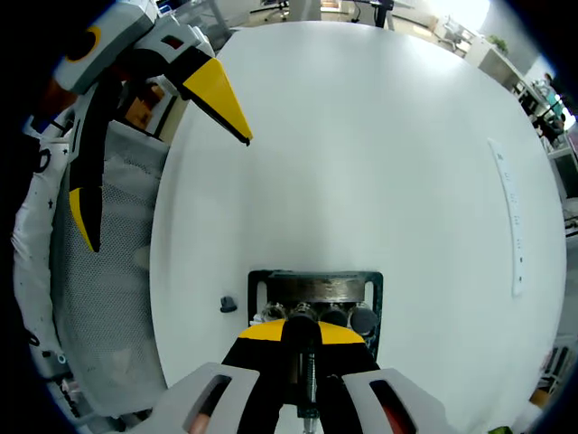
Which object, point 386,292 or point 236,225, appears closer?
point 386,292

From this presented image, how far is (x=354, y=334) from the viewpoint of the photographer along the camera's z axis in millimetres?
86

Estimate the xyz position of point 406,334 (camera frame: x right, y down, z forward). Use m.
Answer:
(0.125, 0.118, 0.171)

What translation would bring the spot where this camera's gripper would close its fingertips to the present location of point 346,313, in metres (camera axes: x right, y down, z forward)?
(0.033, 0.002, 0.010)

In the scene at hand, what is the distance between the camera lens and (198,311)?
0.634ft

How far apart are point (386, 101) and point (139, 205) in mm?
412

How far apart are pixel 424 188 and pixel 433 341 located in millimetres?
193

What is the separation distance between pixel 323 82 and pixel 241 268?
0.969 feet

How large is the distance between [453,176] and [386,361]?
256 mm

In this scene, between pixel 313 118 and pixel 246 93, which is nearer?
pixel 313 118

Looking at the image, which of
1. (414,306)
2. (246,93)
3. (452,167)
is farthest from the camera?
(246,93)

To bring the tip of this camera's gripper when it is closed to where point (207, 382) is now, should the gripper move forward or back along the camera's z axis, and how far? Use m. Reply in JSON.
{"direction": "back", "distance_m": 0.082}

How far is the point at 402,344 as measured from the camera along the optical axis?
6.65 inches

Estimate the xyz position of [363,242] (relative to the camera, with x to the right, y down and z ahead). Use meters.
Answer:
(0.069, 0.013, 0.193)

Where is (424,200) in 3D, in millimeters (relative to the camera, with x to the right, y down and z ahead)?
(154, -37, 194)

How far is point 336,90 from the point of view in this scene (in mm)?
231

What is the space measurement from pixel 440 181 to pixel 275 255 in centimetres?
23.0

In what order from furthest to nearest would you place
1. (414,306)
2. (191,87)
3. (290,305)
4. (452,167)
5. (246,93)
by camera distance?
(246,93) > (452,167) > (414,306) > (290,305) > (191,87)

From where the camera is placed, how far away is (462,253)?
0.18 m

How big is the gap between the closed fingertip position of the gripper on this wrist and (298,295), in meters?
0.02

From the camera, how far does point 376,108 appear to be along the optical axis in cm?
22.1

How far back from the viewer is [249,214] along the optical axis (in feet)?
0.68

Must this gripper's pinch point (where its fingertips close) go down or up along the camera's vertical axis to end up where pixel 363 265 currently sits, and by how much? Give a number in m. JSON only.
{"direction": "up", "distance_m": 0.026}

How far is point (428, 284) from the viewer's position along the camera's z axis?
178mm

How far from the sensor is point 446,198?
19.2 centimetres

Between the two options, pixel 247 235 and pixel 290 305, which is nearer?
pixel 290 305

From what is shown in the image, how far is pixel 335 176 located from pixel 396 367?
24.0 centimetres
